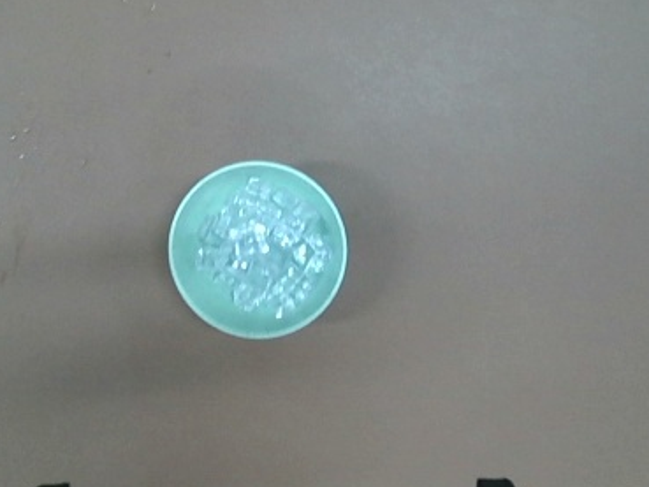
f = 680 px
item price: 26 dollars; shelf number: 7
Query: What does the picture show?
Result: A light green bowl holding many small, clear, shiny pieces sits on a plain brownish-grey surface, seen from above.
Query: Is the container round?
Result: Yes, the container is round.
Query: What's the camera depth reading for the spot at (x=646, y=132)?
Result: The depth is 54.8 centimetres.
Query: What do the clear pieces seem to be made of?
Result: They look like clear plastic or glass.
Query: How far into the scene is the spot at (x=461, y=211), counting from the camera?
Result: It's roughly 55.8 centimetres from the lens.
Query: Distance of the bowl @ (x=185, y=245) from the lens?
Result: 53.1 centimetres.
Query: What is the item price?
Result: The item price is 26 dollars.
